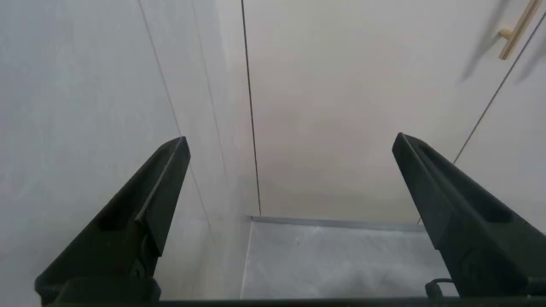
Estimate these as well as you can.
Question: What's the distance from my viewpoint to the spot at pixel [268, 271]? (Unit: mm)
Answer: Looks like 731mm.

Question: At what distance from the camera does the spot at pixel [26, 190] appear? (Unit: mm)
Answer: I'd estimate 109mm.

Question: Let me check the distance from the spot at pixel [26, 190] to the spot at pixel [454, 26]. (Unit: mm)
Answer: That's roughly 457mm.

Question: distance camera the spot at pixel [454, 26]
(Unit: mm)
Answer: Close to 362mm.

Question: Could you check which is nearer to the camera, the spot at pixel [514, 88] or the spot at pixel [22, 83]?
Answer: That's the spot at pixel [22, 83].

